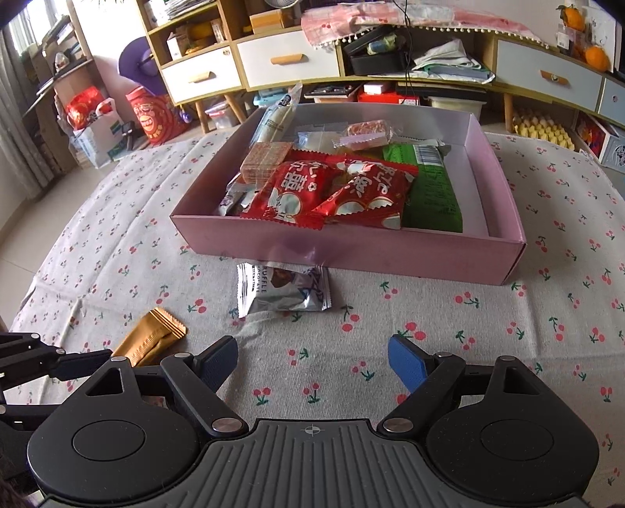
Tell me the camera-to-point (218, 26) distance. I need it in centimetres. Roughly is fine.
about 82 cm
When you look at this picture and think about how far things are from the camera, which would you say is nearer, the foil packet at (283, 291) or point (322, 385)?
point (322, 385)
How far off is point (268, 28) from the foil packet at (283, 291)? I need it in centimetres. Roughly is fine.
about 101 cm
